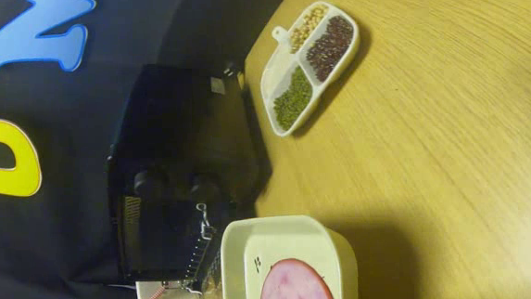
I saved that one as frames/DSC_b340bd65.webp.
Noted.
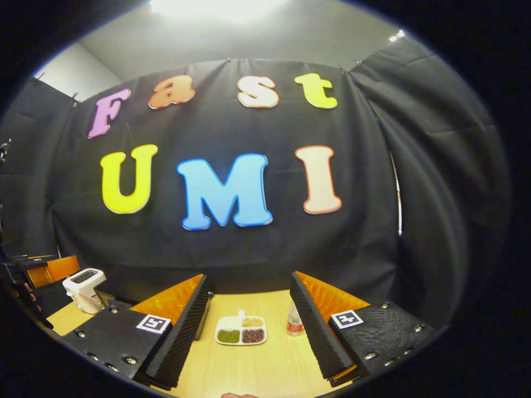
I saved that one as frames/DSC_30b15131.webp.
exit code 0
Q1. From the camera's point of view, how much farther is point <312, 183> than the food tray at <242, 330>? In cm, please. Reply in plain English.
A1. The depth offset of point <312, 183> relative to the food tray at <242, 330> is 34.7 centimetres.

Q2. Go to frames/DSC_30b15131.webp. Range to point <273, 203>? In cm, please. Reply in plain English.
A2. The distance from the camera to point <273, 203> is 73.4 centimetres.

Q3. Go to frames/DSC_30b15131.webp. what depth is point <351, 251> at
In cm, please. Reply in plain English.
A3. The z-distance from the camera to point <351, 251> is 76.7 centimetres.

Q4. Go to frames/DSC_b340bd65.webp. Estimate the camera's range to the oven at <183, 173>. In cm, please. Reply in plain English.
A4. The oven at <183, 173> appears at a camera distance of 33.4 centimetres.

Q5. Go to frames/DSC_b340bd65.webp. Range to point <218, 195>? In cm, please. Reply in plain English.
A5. From the lens, point <218, 195> is about 36.1 centimetres away.

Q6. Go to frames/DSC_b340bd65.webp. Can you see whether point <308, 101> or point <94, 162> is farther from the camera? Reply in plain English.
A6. Ranking point <308, 101> and point <94, 162> by depth, the farther comes out as point <94, 162>.

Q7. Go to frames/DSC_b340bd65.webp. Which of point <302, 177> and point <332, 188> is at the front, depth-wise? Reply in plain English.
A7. Point <302, 177> and point <332, 188> differ in depth, and the closer of them is point <332, 188>.

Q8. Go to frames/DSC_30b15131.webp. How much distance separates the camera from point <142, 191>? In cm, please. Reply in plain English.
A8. The photo places point <142, 191> at a depth of 66.0 centimetres.

